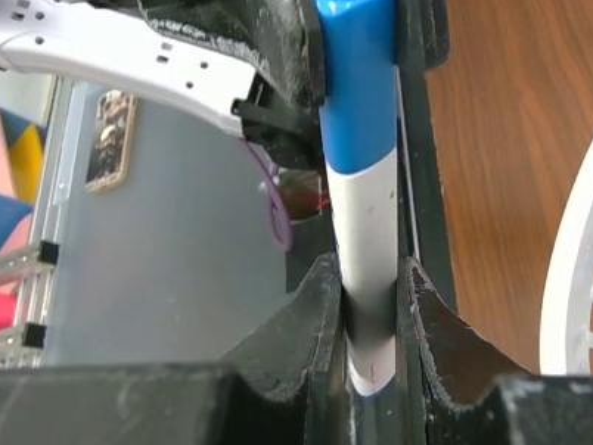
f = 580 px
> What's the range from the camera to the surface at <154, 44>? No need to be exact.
Its depth is about 0.43 metres.
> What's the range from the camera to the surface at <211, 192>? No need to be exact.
Its depth is about 0.66 metres.
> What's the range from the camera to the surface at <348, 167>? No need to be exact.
Its depth is about 0.10 metres.
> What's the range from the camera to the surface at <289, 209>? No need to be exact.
Its depth is about 0.57 metres.
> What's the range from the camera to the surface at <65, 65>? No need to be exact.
Its depth is about 0.43 metres.
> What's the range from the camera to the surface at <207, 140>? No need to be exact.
Its depth is about 0.69 metres.
